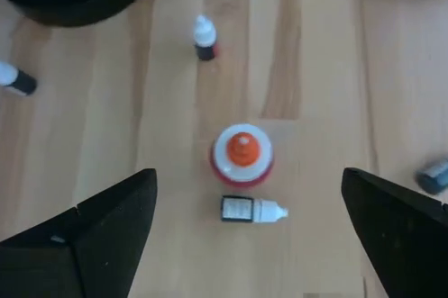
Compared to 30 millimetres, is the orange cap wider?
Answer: Nope
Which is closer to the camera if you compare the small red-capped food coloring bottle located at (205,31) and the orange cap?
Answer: The orange cap
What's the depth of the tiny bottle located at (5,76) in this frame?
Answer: Approx. 218 millimetres
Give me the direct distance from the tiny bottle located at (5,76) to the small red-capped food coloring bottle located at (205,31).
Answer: Approx. 154 millimetres
